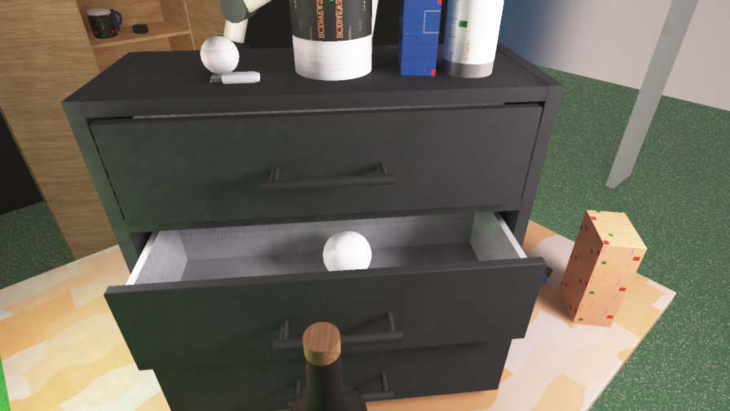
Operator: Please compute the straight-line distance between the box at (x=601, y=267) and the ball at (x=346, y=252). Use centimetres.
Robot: about 40.7 cm
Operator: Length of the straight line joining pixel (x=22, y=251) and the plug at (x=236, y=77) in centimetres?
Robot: about 247.7 cm
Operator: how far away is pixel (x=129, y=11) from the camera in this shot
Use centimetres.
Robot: about 186.5 cm
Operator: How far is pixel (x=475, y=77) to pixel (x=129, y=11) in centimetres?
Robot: about 193.4 cm
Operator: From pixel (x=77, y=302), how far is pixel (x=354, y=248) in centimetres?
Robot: about 56.4 cm
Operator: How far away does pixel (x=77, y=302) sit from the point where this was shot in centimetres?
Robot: about 78.2 cm
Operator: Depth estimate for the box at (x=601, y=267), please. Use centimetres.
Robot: about 66.9 cm
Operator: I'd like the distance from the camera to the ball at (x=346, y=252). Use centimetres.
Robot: about 56.5 cm
